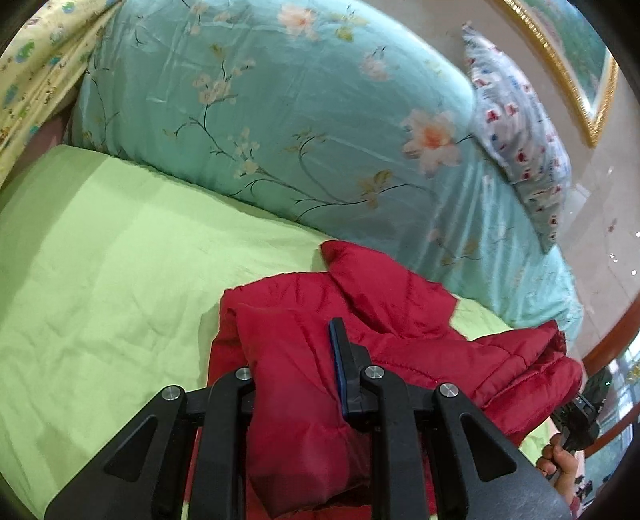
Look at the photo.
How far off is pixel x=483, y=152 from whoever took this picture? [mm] 305
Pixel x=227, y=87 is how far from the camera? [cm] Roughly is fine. 24
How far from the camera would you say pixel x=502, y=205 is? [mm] 391
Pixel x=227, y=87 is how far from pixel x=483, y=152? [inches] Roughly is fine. 16
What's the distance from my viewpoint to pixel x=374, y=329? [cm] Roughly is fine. 32
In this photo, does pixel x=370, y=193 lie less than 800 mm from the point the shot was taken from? yes
